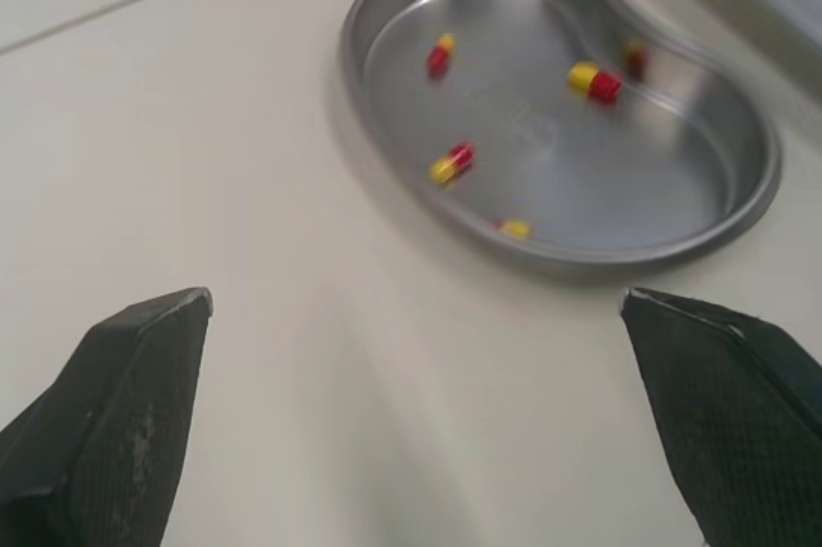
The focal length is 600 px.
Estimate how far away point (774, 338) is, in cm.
7.3
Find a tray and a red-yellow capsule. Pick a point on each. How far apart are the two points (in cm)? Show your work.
Tray: at (650, 178), depth ~ 21.0 cm
Red-yellow capsule: at (585, 77), depth ~ 23.6 cm
Difference across the image ~ 4.6 cm
Depth difference = 23.6 - 21.0 = 2.6 cm
Total distance = sqrt(difference across the image**2 + depth difference**2) = sqrt(4.6**2 + 2.6**2) = 5.3 cm
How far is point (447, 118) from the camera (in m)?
0.236
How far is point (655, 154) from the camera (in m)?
0.214
